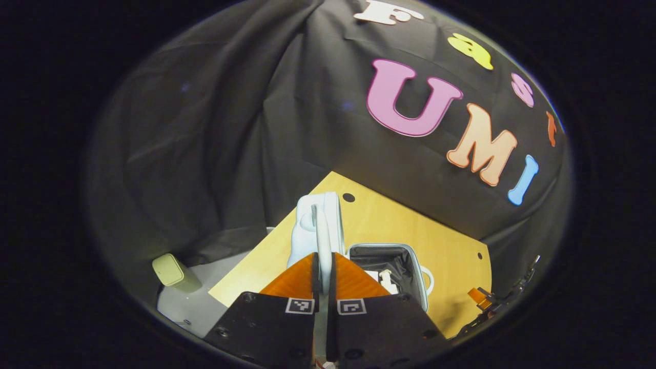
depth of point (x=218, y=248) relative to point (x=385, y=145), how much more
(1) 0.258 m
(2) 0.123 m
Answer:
1
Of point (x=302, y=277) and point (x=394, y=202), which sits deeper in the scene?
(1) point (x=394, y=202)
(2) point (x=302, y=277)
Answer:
1
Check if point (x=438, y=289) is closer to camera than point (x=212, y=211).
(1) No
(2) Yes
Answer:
2
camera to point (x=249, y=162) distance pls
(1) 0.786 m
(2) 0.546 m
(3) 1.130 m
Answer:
1
